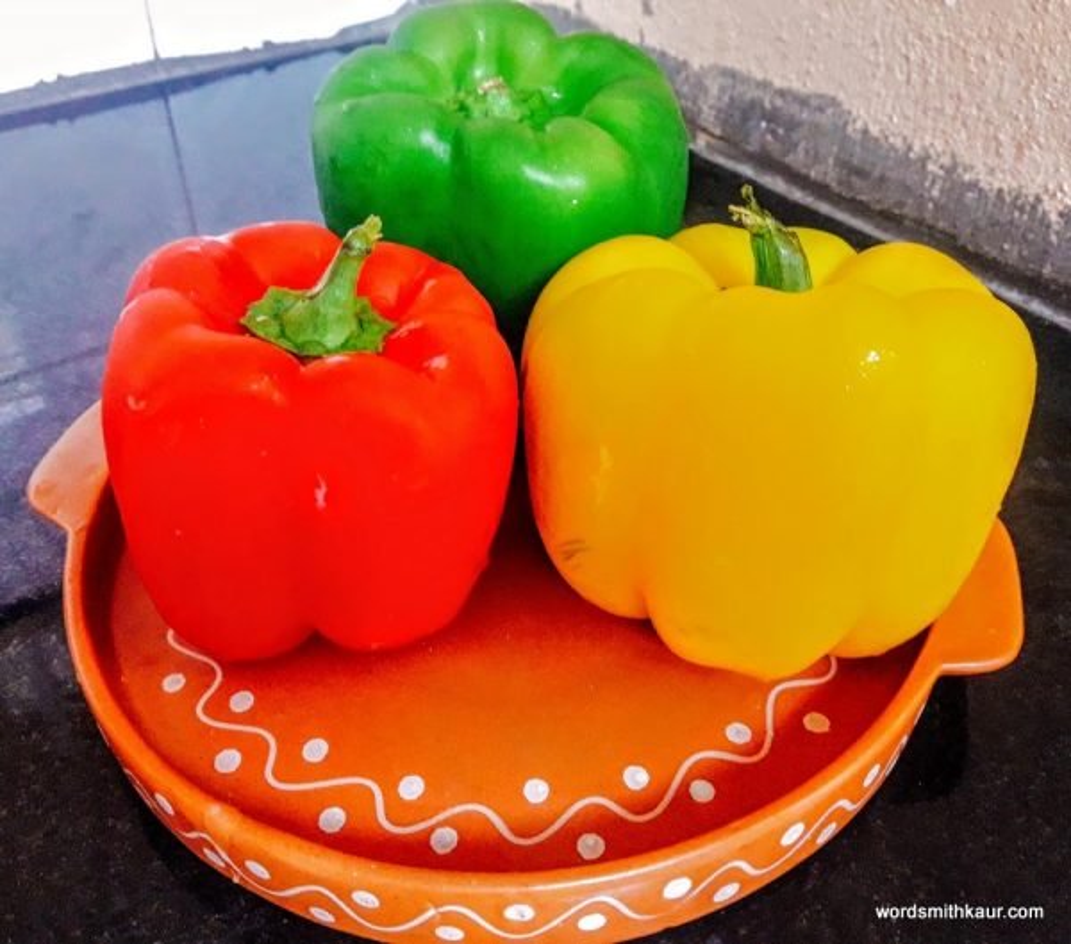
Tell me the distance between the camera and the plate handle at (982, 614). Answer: approx. 365 mm
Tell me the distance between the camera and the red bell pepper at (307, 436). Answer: approx. 343 mm
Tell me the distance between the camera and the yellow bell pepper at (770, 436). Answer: approx. 335 mm
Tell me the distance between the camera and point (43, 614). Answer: approx. 413 mm
